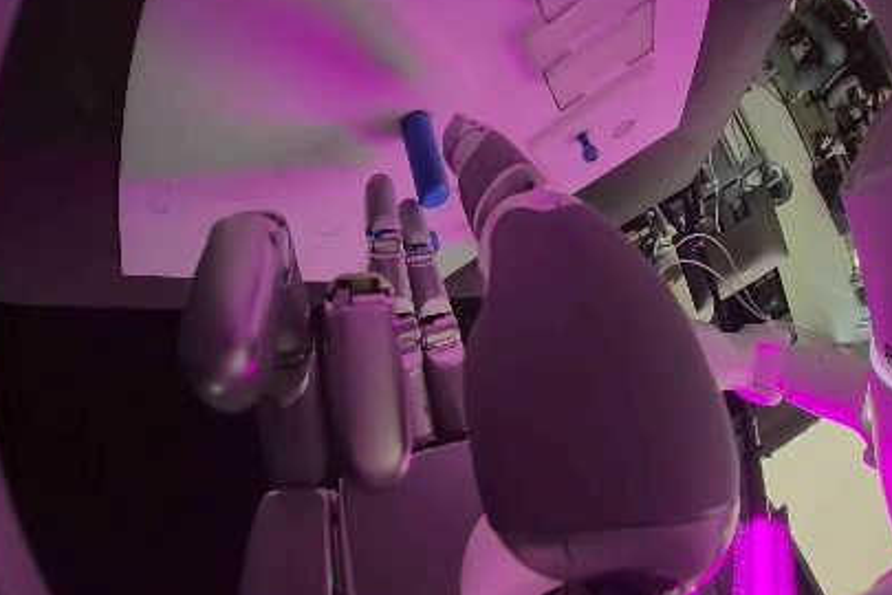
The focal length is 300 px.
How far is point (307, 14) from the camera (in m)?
0.081
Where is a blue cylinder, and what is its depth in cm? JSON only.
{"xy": [421, 146], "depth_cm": 13.6}
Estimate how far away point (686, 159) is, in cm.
45.4
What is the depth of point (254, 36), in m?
0.075
